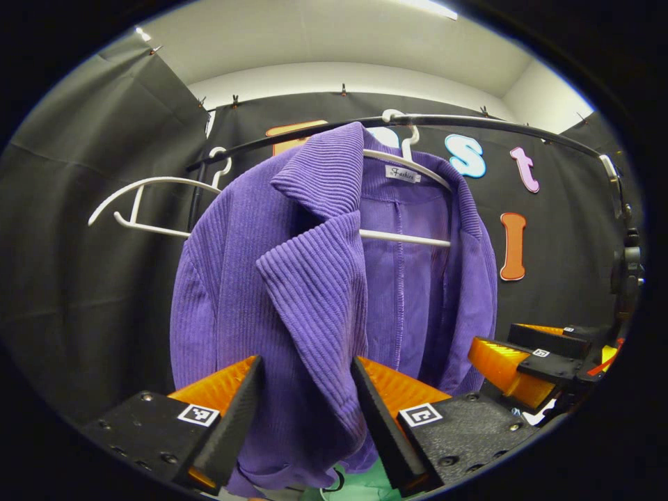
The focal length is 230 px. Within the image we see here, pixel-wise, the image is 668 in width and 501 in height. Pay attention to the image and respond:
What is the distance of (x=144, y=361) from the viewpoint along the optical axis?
0.391 metres

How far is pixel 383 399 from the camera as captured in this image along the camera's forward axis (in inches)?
3.01

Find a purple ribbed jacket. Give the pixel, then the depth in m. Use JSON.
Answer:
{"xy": [312, 278], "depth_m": 0.102}

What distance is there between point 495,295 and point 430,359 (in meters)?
0.116

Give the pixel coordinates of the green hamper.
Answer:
(367, 483)

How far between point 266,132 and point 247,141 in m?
0.093

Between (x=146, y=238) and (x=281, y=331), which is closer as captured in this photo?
(x=281, y=331)

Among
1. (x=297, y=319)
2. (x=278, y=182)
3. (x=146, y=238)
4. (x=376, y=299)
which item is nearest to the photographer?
(x=297, y=319)

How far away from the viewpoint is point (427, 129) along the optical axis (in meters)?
0.720

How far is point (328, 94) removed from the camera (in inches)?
32.53

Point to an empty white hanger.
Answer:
(145, 205)

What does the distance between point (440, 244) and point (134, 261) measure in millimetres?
693

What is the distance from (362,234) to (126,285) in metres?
0.612

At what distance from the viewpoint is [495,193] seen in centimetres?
65.4

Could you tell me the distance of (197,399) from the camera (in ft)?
0.200

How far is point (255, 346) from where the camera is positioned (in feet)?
0.385

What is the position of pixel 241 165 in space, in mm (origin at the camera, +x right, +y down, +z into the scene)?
(-373, -400, 798)

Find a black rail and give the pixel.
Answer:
(494, 122)

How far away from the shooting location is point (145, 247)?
1.569ft

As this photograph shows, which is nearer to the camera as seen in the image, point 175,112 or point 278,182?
point 278,182

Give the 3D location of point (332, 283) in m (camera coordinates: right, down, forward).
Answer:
(-0.001, 0.018, 0.104)
